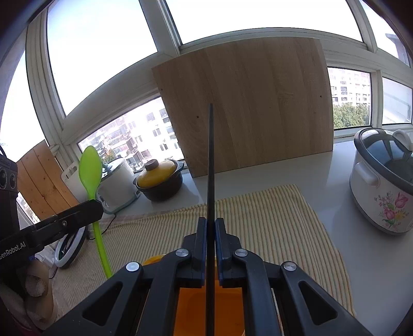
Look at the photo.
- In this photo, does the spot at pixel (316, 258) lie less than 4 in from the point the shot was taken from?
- no
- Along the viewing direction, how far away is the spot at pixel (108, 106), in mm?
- The spot at pixel (108, 106) lies at roughly 482 mm from the camera.
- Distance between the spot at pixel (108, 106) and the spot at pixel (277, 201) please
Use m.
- The direct distance between the spot at pixel (108, 106) and the spot at pixel (277, 201) works out to 0.663 m.
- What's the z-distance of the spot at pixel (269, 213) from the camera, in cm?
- Seen from the camera, the spot at pixel (269, 213) lies at a depth of 34.7 cm.
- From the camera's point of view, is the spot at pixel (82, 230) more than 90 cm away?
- no
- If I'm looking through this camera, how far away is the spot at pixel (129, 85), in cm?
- Relative to the camera, the spot at pixel (129, 85) sits at a depth of 43.8 cm.
